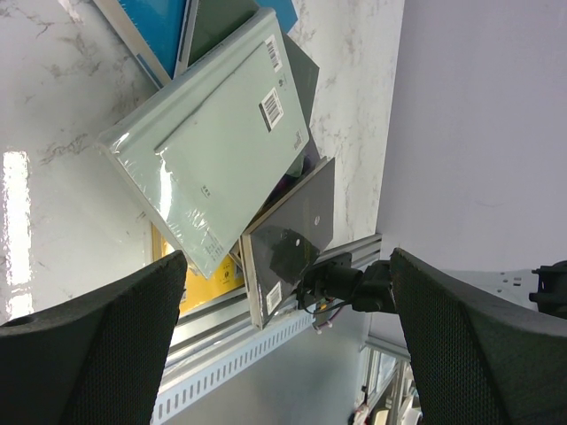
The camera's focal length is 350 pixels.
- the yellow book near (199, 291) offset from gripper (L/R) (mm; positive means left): 96
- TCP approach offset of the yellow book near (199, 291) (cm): 10
